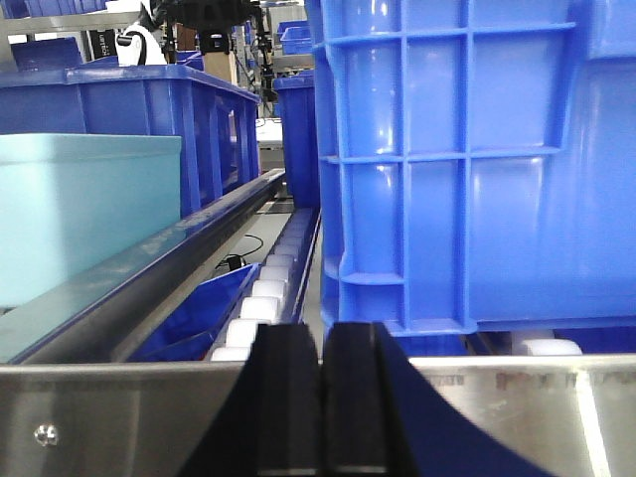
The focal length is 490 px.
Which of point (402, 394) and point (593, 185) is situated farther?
point (593, 185)

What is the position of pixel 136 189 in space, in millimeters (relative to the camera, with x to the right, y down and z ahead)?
(-161, -29, 440)

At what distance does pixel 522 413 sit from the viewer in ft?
0.651

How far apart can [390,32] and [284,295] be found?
221 millimetres

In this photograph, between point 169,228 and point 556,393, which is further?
point 169,228

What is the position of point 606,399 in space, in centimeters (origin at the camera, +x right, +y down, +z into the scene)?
(11.6, 7.1, 19.8)

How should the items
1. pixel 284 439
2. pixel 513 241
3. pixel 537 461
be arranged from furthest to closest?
1. pixel 513 241
2. pixel 537 461
3. pixel 284 439

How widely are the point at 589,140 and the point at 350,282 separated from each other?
0.426 feet

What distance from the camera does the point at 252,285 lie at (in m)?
0.410

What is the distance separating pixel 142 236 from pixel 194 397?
0.276 m

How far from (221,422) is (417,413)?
0.102 ft

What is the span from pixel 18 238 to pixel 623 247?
338 millimetres

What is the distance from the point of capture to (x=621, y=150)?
230 millimetres

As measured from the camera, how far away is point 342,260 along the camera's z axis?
246mm

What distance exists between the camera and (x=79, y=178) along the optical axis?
328 mm

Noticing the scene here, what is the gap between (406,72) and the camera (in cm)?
21.9

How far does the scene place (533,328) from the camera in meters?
0.253

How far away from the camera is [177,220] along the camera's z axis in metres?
0.529

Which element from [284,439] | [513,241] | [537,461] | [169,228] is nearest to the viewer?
[284,439]

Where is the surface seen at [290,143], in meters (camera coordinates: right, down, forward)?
(-0.037, -0.108, 0.672)

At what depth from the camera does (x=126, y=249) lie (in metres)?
0.398

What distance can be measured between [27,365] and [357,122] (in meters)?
0.182

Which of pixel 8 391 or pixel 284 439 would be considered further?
pixel 8 391
